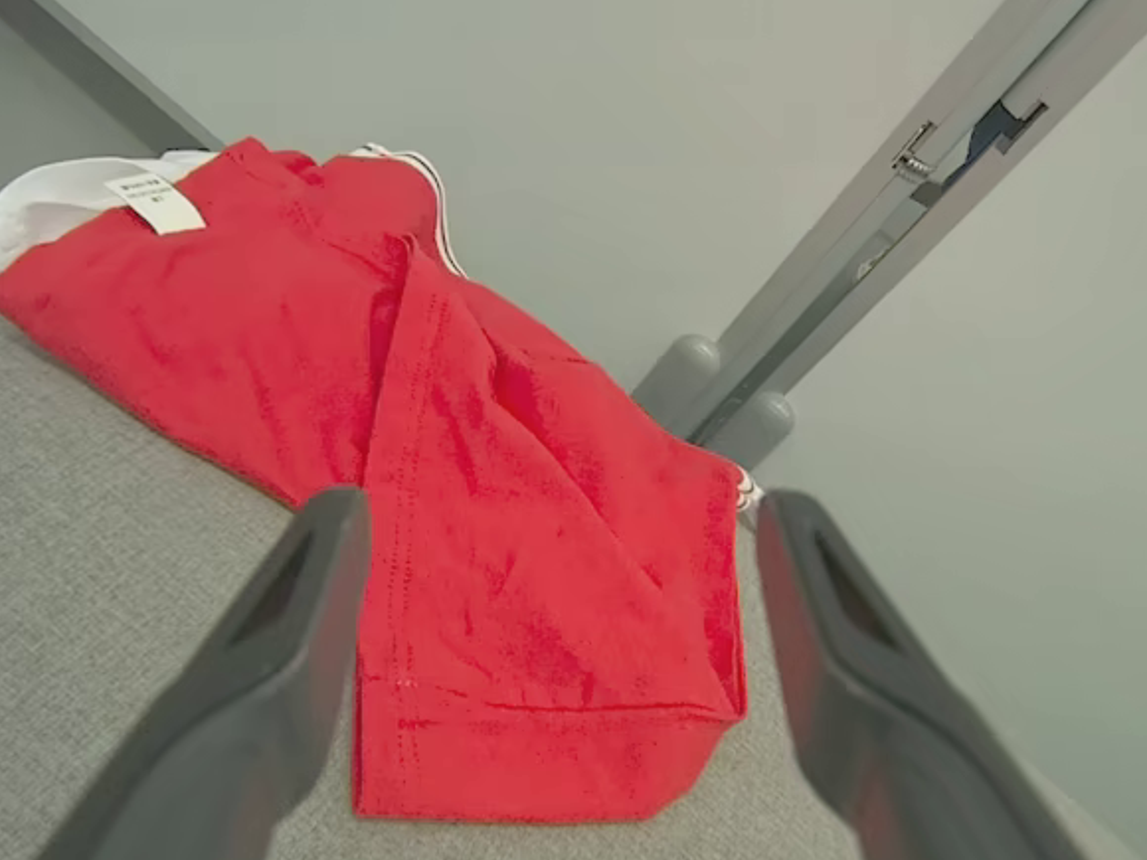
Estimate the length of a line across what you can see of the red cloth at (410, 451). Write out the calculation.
Real size: about 26.4 cm
Opposite edges: (206, 165), (664, 805)
Size in pixels = sqrt((664 - 206)^2 + (805 - 165)^2) = 787 px
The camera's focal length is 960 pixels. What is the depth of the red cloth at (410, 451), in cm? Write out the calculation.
Distance from the camera = focal length * real size / size in pixels = 960 * 26.4 / 787 = 32.2 cm
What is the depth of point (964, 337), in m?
0.579
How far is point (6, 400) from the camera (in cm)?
28.8
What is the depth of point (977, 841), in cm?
6.6
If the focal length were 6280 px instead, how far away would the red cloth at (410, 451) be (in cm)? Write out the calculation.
Distance from the camera = focal length * real size / size in pixels = 6280 * 26.4 / 787 = 210.7 cm
